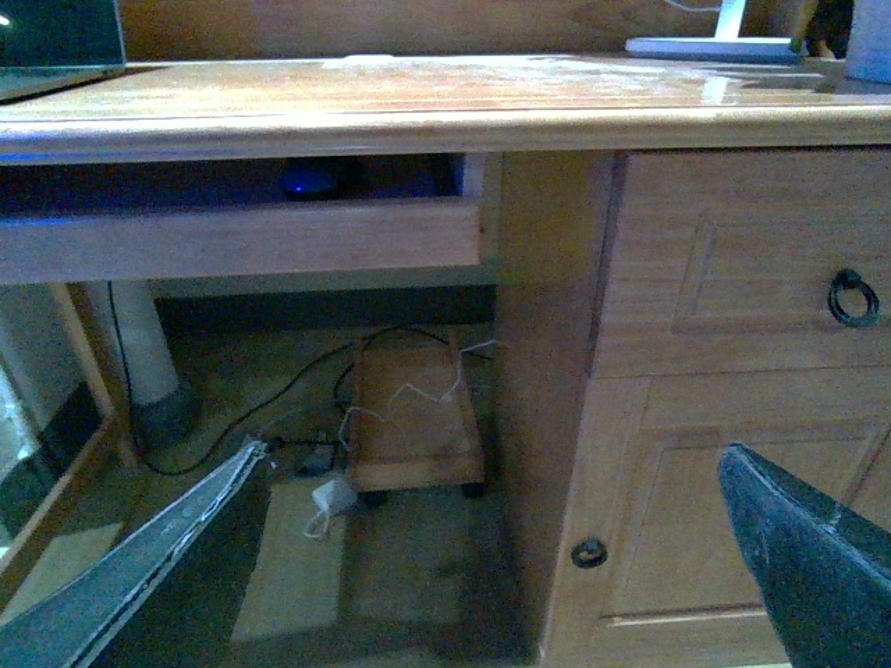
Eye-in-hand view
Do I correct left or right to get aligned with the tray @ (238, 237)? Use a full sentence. With respect to the fingers, the tray @ (238, 237) is located on the left.
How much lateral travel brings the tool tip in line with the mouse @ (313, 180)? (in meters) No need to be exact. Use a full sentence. To be in line with the mouse @ (313, 180), the fingertips should slide 0.10 meters to the left.
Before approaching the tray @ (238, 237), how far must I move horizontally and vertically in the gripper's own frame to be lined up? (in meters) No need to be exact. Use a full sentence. The sideways and vertical offset from the gripper's axis to the tray @ (238, 237) is 0.15 meters to the left and 0.06 meters down.
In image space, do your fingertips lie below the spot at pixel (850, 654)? No.
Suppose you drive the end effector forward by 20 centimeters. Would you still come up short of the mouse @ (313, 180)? yes
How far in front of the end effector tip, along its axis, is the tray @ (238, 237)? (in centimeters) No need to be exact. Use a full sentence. Depth-wise, along the approach, the tray @ (238, 237) lies in front of the fingers by 29 centimeters.
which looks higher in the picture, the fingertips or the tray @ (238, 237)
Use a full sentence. In the picture, the tray @ (238, 237) appears higher than the fingertips.
